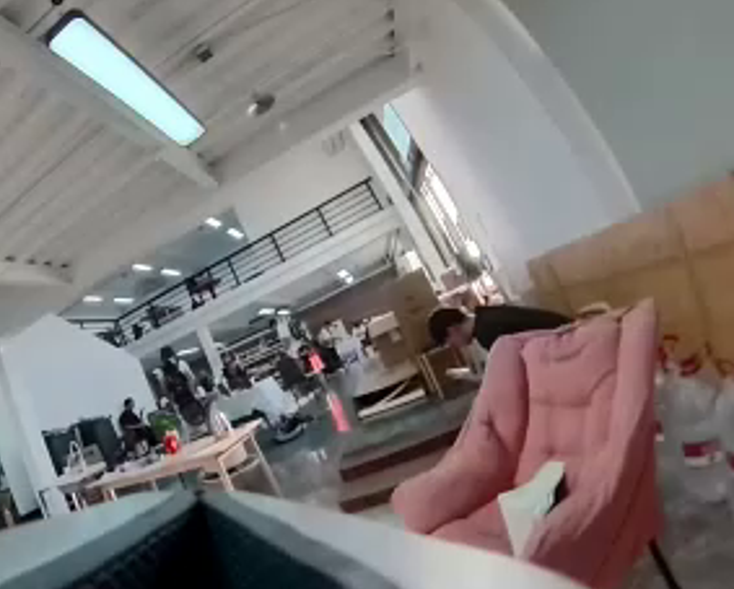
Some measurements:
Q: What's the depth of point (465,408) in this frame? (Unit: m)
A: Approx. 2.922 m.
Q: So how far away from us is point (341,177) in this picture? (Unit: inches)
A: Approx. 188.6 in.
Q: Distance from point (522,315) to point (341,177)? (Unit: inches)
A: Approx. 130.6 in.
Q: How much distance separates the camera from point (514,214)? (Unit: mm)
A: Approx. 2977 mm.
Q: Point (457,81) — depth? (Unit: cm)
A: Approx. 267.9 cm.
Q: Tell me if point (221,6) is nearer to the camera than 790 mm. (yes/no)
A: No.
